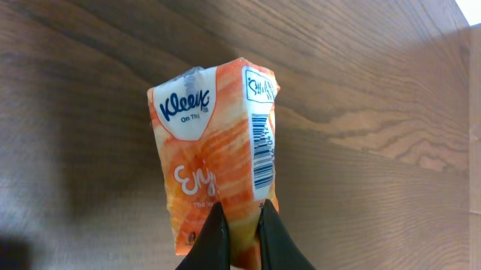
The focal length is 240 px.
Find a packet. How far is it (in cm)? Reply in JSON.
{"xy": [211, 106], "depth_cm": 8.5}
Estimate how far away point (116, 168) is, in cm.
11.7
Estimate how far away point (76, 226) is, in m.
0.106
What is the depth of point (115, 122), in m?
0.117
